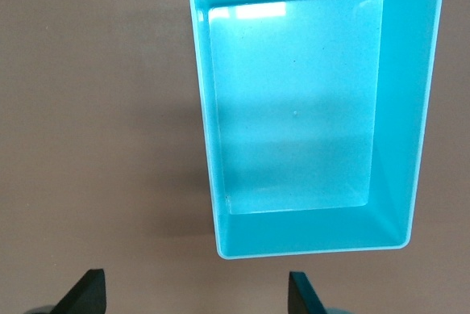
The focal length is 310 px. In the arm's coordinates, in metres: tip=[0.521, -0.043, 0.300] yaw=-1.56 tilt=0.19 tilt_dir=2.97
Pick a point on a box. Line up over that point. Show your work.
Box: at (315, 242)
Where the gripper would land: (216, 155)
Offset right in the picture ≈ 0.127 m
Offset up in the picture ≈ -0.111 m
Picture right, in the arm's axes = (cos(yaw), sin(yaw)) = (cos(-1.56), sin(-1.56)) = (0.011, -1.000)
Picture up, in the arm's axes = (-sin(yaw), cos(yaw)) = (1.000, 0.011)
Move = offset right × picture right + offset up × picture up = 0.127 × (0.011, -1.000) + (-0.111) × (1.000, 0.011) = (-0.110, -0.128) m
New position = tip + move = (0.521, -0.043) + (-0.110, -0.128) = (0.411, -0.171) m
Distance to move = √((-0.110)² + (-0.128)²) = 0.169 m
Lined up to begin with (within 0.02 m)? 0.169 ≥ 0.02, so no
